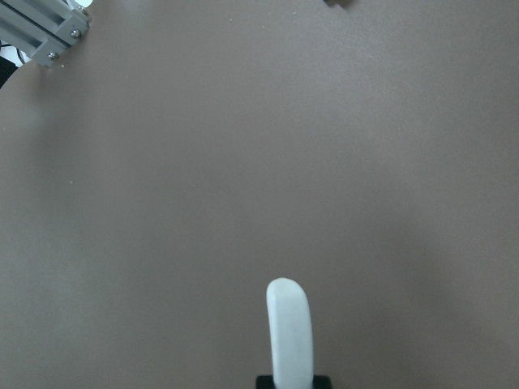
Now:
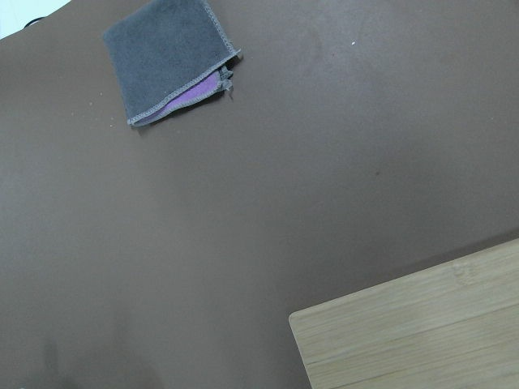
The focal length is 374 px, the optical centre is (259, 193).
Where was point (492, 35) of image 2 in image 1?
out of view
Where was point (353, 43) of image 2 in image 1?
out of view
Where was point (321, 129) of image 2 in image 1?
out of view
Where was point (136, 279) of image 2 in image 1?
[400, 201]
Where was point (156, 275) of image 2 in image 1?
[434, 185]
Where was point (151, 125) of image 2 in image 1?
out of view
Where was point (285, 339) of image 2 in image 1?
out of view
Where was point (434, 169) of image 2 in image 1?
out of view
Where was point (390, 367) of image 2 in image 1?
out of view
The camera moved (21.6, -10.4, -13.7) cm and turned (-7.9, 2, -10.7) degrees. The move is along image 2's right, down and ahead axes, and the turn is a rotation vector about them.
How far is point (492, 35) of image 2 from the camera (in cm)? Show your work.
Same point in image 1: out of view, so can't triangulate
Estimated depth ≈ 31.5 cm
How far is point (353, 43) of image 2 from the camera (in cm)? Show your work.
Same point in image 1: out of view, so can't triangulate
Estimated depth ≈ 35.0 cm
